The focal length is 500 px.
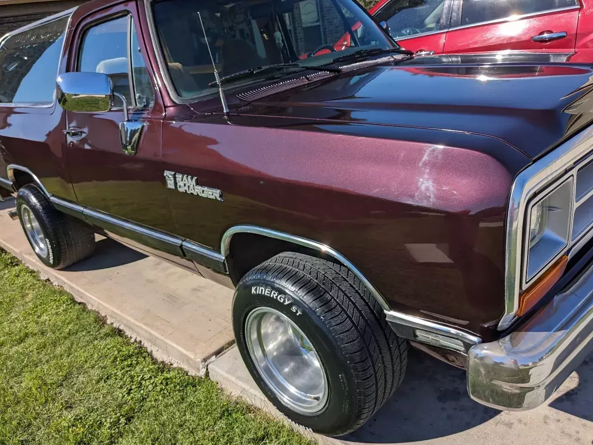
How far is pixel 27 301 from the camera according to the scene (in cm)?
386

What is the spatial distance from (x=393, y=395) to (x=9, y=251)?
4.19m

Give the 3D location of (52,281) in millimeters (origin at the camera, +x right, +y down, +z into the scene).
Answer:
(-2050, 494, 4167)

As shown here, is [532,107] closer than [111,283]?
Yes

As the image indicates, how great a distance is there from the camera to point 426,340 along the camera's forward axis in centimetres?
172

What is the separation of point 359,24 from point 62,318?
2.87 meters

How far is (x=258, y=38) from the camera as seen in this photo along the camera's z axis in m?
2.75

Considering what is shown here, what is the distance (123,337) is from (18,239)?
8.34 feet

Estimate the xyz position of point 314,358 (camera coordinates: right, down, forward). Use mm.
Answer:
(81, 617, 2243)

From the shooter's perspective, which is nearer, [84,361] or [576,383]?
[576,383]

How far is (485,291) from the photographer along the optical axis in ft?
4.83

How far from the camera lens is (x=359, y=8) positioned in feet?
10.9

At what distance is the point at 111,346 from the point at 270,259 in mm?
1594

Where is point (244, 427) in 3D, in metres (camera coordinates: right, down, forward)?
(-0.25, 0.96, 2.34)

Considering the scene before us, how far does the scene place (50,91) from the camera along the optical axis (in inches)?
139

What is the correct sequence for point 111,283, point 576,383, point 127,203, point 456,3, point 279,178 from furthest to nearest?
point 456,3 → point 111,283 → point 127,203 → point 576,383 → point 279,178

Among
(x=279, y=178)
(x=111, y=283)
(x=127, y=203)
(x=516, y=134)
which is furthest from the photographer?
(x=111, y=283)

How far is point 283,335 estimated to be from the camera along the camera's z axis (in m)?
2.36

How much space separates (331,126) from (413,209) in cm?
51

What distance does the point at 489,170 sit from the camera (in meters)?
1.41

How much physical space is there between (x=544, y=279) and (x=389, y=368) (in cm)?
66

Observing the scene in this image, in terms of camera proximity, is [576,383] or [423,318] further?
[576,383]

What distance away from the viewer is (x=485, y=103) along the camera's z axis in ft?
5.91
